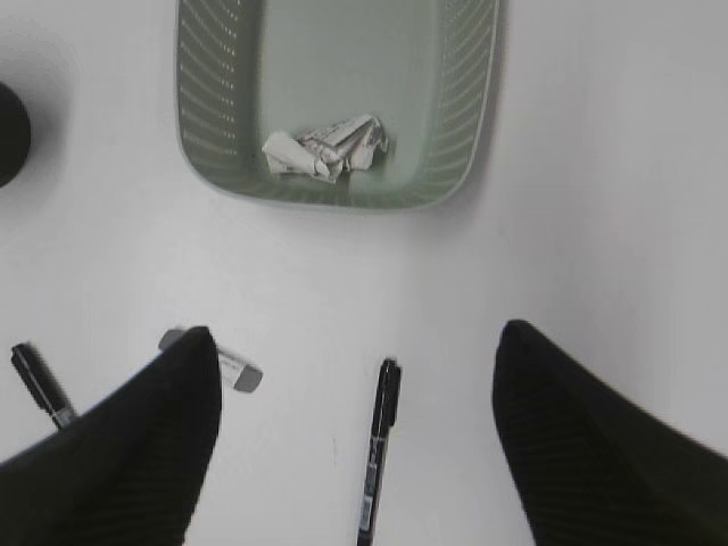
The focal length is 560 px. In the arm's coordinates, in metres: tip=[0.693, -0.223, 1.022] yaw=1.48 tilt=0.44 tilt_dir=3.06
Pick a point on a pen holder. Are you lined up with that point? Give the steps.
Pen holder: at (14, 114)
Spot straight below the gripper: (356, 296)
Offset right in the image: about -0.200 m
Offset up in the image: about 0.110 m
Image right, in the arm's axes = (cos(yaw), sin(yaw)) = (cos(1.48), sin(1.48)) = (0.091, 0.996)
Image up, in the arm's axes = (-sin(yaw), cos(yaw)) = (-0.996, 0.091)
Move = offset right * image right + offset up * image up = -0.200 * (0.091, 0.996) + 0.110 * (-0.996, 0.091) = (-0.128, -0.189) m
Target = tip + move = (0.693, -0.223) + (-0.128, -0.189) = (0.565, -0.412) m
Length of the move = sqrt((-0.128)^2 + (-0.189)^2) = 0.228 m
Lined up (within 0.02 m)? 0.228 >= 0.02, so no
